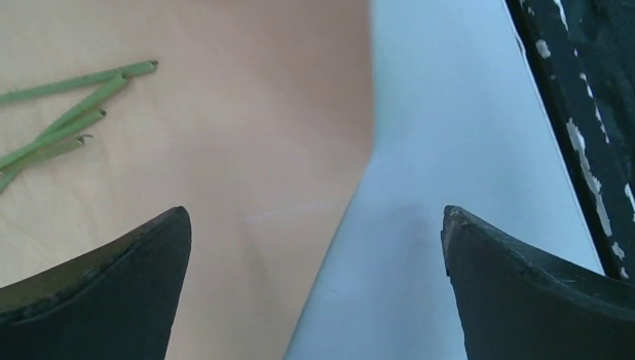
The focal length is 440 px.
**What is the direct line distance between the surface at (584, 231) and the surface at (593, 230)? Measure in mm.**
3 millimeters

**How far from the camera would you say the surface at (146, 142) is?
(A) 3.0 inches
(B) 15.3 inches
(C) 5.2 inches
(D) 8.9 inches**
D

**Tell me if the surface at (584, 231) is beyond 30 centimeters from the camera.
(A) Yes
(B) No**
B

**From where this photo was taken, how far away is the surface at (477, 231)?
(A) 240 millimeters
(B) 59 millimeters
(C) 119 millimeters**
C

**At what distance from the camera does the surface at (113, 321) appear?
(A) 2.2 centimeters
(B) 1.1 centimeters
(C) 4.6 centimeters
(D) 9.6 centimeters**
D

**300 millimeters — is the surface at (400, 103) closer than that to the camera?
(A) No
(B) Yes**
B

